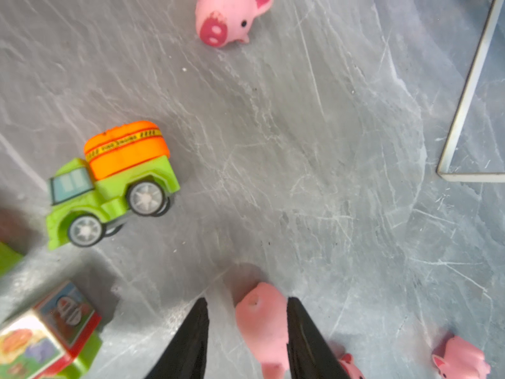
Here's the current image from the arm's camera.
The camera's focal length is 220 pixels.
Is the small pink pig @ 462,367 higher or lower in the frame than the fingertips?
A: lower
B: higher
A
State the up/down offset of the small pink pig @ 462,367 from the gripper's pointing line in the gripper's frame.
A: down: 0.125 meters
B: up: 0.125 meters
A
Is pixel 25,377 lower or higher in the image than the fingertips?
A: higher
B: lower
B
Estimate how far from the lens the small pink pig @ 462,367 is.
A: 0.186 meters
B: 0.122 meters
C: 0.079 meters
A
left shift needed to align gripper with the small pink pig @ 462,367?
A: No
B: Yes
A
